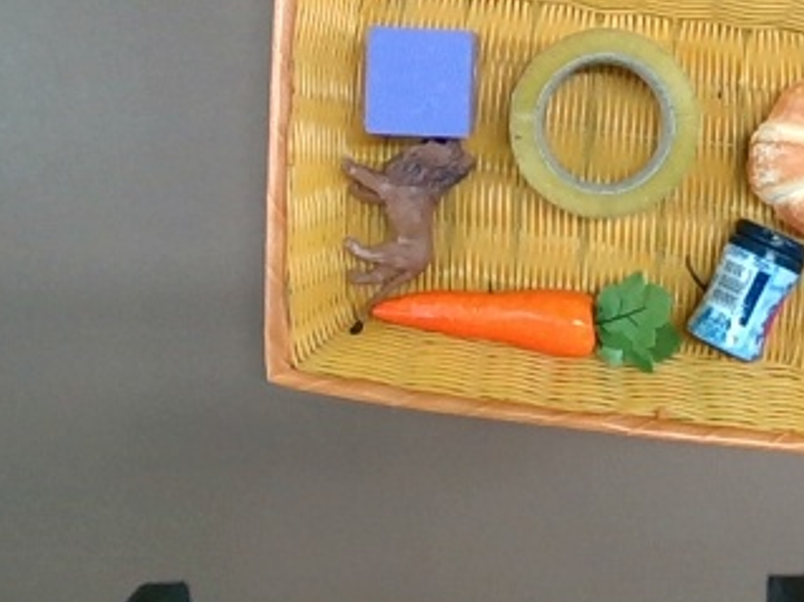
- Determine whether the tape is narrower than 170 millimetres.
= yes
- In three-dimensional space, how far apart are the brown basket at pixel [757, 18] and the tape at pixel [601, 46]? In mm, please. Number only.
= 98
